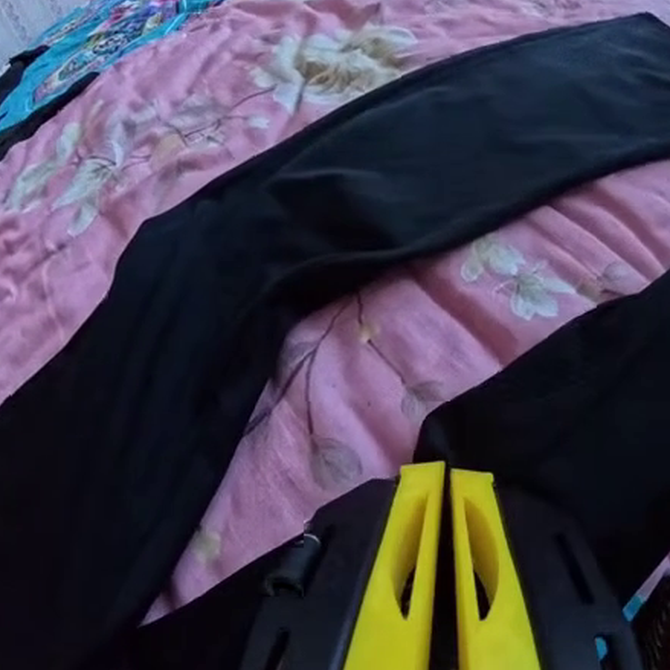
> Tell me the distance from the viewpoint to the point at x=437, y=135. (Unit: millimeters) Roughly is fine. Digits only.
322
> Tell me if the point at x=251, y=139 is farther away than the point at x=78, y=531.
yep
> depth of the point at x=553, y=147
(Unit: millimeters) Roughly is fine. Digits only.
298
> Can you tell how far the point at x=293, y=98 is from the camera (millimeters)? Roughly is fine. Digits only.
427
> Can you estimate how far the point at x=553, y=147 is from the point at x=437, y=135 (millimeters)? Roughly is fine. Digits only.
88
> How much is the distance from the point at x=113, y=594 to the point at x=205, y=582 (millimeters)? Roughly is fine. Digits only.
57
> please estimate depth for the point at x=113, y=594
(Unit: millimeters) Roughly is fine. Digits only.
200
